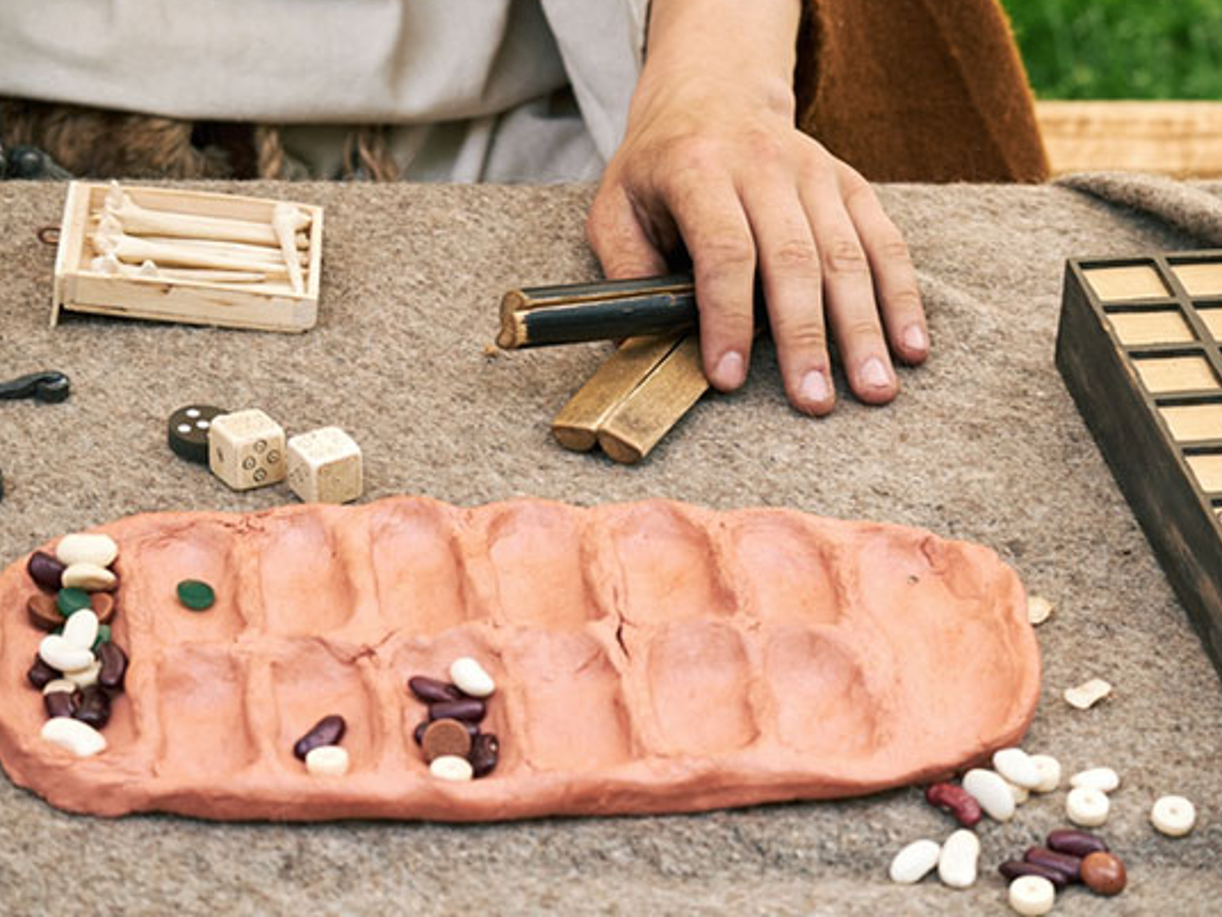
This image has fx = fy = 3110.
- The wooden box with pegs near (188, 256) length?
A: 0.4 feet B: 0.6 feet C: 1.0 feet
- A
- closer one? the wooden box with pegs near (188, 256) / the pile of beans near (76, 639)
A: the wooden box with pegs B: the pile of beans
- B
